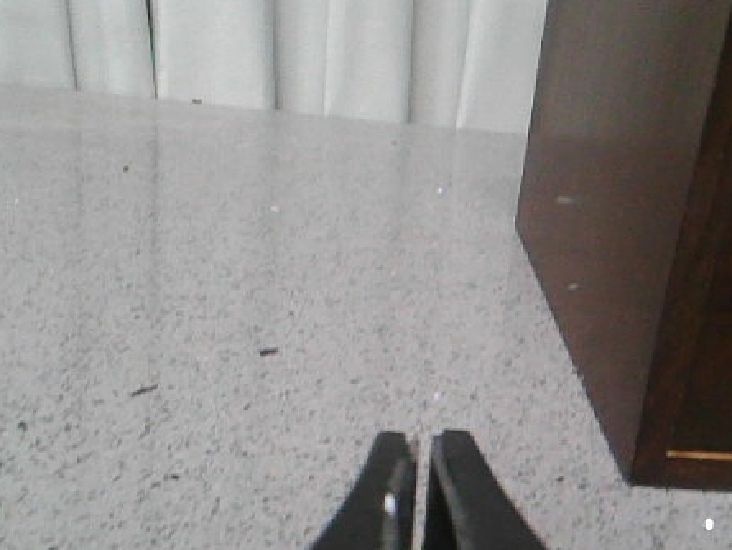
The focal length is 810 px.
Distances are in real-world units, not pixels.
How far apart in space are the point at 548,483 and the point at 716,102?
133 millimetres

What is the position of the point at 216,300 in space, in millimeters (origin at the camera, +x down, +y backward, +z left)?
(12, -385, 69)

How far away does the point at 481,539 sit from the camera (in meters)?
0.083

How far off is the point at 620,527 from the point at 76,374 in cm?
20.6

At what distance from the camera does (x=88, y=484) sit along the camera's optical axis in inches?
10.29

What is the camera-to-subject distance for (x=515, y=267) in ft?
1.458

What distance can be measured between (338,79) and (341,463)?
52.4cm

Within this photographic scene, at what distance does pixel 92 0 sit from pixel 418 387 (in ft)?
1.826

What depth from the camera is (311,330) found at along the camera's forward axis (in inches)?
14.29

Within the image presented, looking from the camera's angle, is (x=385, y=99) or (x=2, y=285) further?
(x=385, y=99)

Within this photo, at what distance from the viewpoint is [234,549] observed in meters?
0.238

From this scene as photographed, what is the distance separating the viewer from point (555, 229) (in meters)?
0.393

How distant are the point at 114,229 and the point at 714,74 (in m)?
0.339

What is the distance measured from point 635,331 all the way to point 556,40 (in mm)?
208

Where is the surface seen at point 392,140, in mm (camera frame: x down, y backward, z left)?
(-113, -682, -22)

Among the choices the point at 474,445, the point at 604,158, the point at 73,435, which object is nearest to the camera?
the point at 474,445

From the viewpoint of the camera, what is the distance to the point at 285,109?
761 millimetres

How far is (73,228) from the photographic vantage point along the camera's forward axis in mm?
459

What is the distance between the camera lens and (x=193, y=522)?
0.813 ft

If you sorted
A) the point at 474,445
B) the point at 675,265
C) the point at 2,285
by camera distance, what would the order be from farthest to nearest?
1. the point at 2,285
2. the point at 675,265
3. the point at 474,445

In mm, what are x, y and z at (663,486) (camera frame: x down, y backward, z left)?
(71, -270, -100)

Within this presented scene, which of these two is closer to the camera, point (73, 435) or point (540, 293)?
point (73, 435)

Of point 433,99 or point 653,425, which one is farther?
point 433,99
